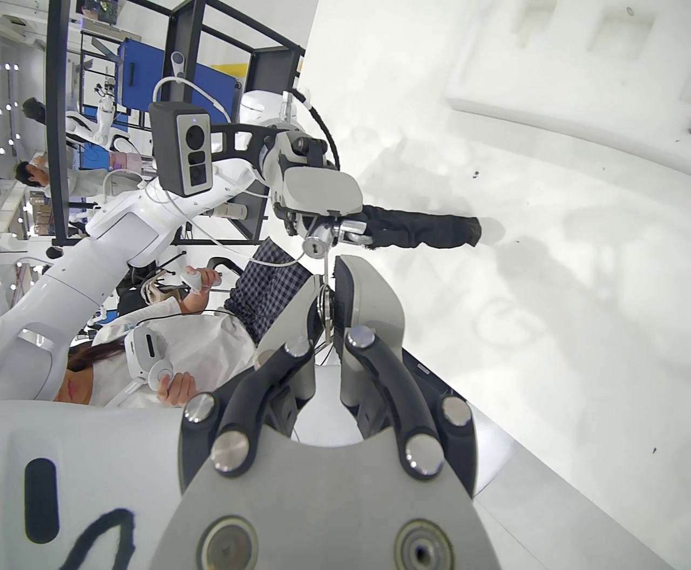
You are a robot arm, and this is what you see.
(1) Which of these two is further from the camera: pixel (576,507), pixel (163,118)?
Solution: Pixel (576,507).
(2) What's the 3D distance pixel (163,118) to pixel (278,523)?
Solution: 24.1 cm.
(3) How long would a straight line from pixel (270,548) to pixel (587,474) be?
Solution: 44.2 cm.
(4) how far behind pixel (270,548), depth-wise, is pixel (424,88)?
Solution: 34.3 cm.
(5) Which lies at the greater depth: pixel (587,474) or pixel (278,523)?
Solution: Pixel (587,474).
